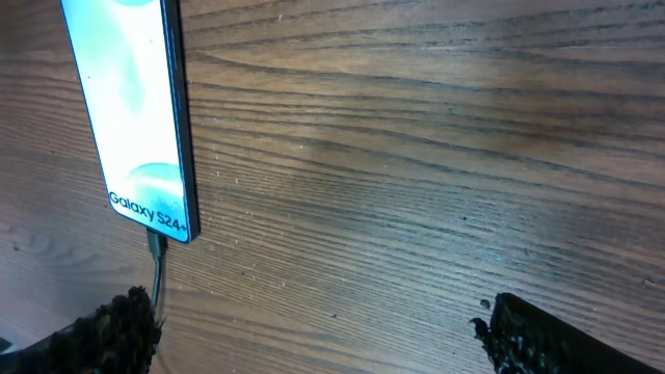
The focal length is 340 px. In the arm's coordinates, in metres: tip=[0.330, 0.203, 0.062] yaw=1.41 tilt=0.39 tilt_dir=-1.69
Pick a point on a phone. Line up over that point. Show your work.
Phone: pixel (123, 31)
Going straight down, the gripper lands at: (389, 201)
Gap right in the picture: about -0.138 m
Gap up in the picture: about 0.069 m
Picture right, in the arm's axes = (cos(yaw), sin(yaw)) = (cos(1.41), sin(1.41)) = (0.160, 0.987)
Picture up, in the arm's axes = (-sin(yaw), cos(yaw)) = (-0.987, 0.160)
Move = gap right * picture right + gap up * picture up = -0.138 * (0.160, 0.987) + 0.069 * (-0.987, 0.160) = (-0.090, -0.125) m
Goal = tip + move = (0.330, 0.203) + (-0.090, -0.125) = (0.240, 0.078) m
Length of the move = sqrt((-0.090)^2 + (-0.125)^2) = 0.154 m
Lined up before the move (within 0.02 m)? 0.154 >= 0.02, so no
